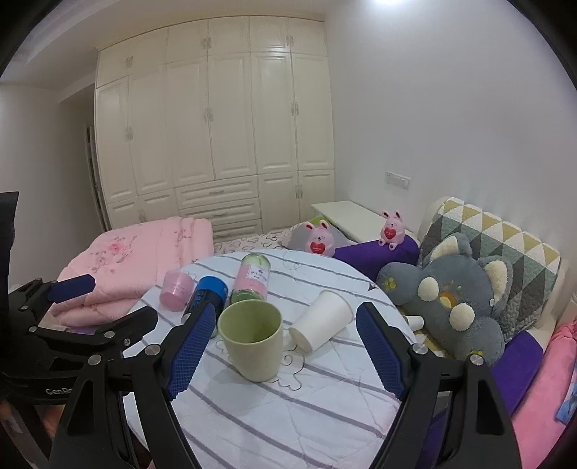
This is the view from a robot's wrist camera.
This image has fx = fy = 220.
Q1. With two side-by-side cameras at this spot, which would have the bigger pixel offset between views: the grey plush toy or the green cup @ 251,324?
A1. The green cup

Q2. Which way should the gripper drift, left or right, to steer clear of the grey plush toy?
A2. Left

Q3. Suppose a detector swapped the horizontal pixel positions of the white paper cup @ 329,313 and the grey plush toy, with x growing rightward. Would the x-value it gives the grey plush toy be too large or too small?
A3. Too small

